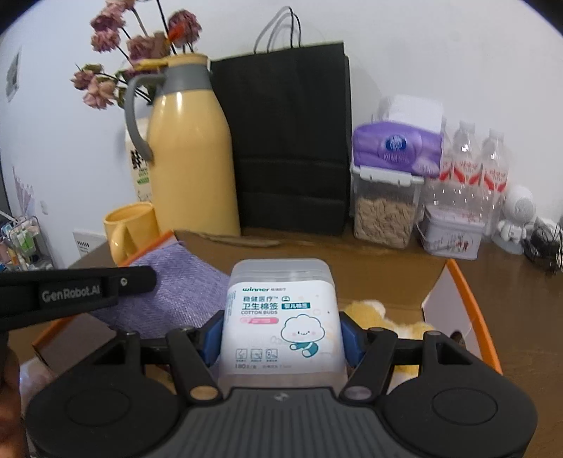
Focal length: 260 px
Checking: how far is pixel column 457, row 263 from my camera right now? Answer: 352 mm
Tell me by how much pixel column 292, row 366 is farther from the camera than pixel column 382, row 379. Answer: 38 mm
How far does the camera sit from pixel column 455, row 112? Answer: 360 mm
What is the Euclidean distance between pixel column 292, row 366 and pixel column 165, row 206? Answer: 334 mm
